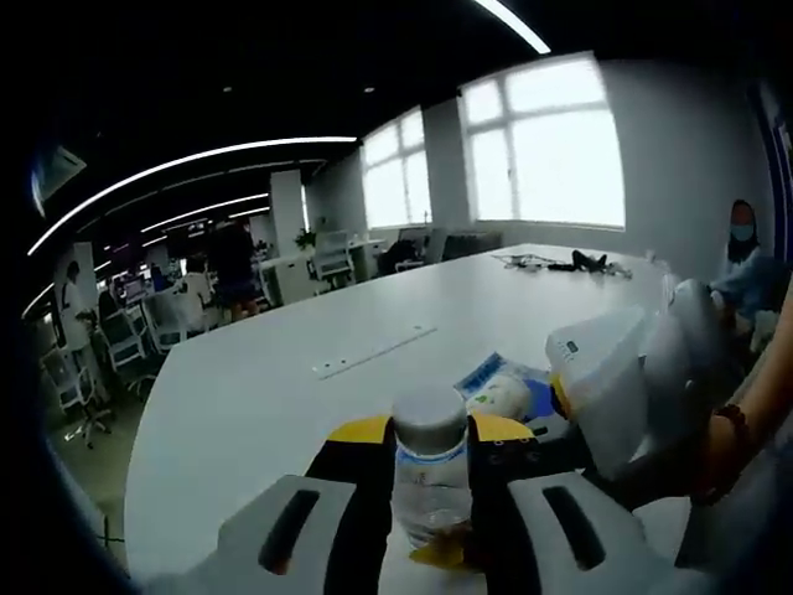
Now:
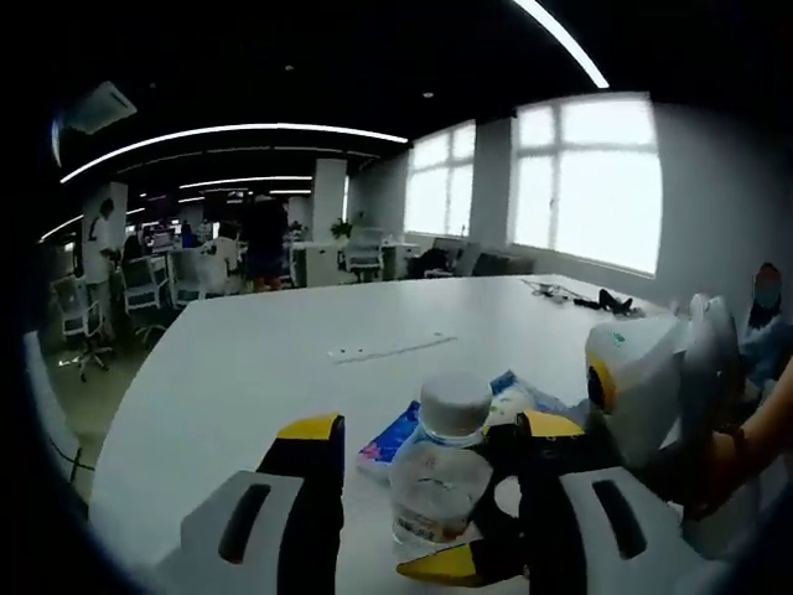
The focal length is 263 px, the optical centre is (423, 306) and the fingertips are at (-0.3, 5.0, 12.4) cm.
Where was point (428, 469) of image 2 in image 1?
[419, 485]
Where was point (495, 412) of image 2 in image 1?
[484, 403]
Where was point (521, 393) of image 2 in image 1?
[508, 377]
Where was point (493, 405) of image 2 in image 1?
[481, 395]
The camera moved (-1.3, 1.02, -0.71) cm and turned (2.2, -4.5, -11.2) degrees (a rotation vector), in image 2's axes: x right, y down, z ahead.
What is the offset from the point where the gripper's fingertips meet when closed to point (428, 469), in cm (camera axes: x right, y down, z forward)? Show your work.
In image 1: (419, 485)
Lens distortion: too large to triangulate
Estimated depth ≈ 10.8 cm
Right of the camera ≈ 0.2 cm
Down from the camera ≈ 7.7 cm
From the fingertips = (right, down, depth) − fingertips = (0.2, 7.7, 10.8) − (-0.3, 5.0, 12.4) = (0.5, 2.7, -1.6) cm
Is that point where the fingertips would close? no
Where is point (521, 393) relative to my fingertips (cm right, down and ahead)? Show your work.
In image 1: (508, 377)
Lens distortion: too large to triangulate
Estimated depth ≈ 27.7 cm
Right of the camera ≈ 11.2 cm
Down from the camera ≈ 10.0 cm
From the fingertips = (right, down, depth) − fingertips = (11.2, 10.0, 27.7) − (-0.3, 5.0, 12.4) = (11.5, 5.0, 15.3) cm
Is that point where the fingertips would close? no
